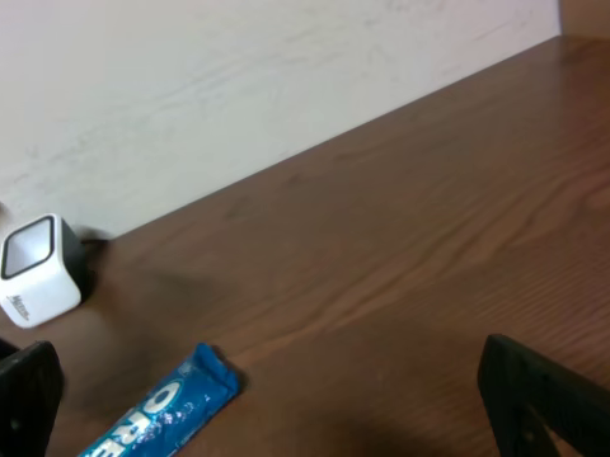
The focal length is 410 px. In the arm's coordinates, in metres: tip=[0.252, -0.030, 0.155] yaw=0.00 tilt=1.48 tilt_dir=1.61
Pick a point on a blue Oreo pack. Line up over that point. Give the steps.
Blue Oreo pack: pixel (156, 427)
Where the gripper would land: below the picture
Error right in the picture: about -0.137 m
Error up in the picture: about 0.106 m
Picture right, in the arm's axes = (cos(yaw), sin(yaw)) = (cos(0.00), sin(0.00)) = (1.000, 0.000)
Picture up, in the arm's axes = (-sin(yaw), cos(yaw)) = (0.000, 1.000)
Move = error right * picture right + error up * picture up = -0.137 * (1.000, 0.000) + 0.106 * (0.000, 1.000) = (-0.137, 0.106) m
Goal = tip + move = (0.252, -0.030) + (-0.137, 0.106) = (0.115, 0.076) m
Length of the move = sqrt((-0.137)^2 + 0.106^2) = 0.173 m
Already lined up (within 0.02 m)? 0.173 >= 0.02, so no
